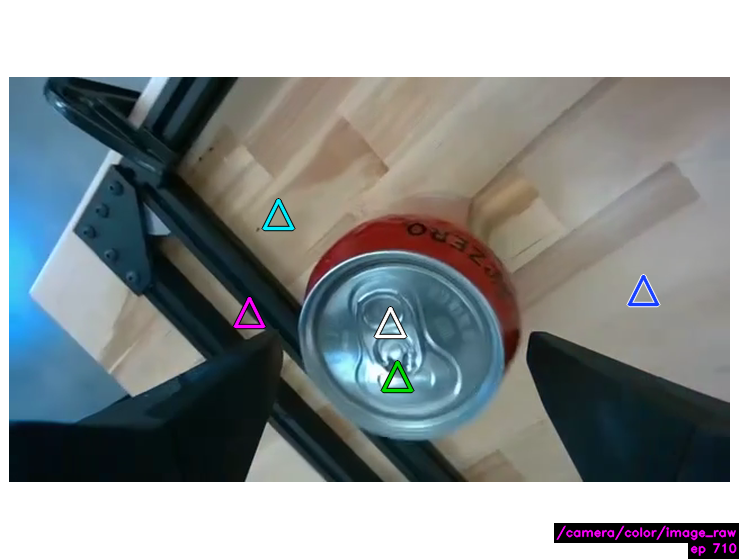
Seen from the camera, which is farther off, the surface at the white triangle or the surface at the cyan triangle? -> The surface at the cyan triangle.
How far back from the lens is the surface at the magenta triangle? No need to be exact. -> 223 mm.
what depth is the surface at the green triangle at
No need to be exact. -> 90 mm.
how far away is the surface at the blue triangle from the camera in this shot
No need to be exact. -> 181 mm.
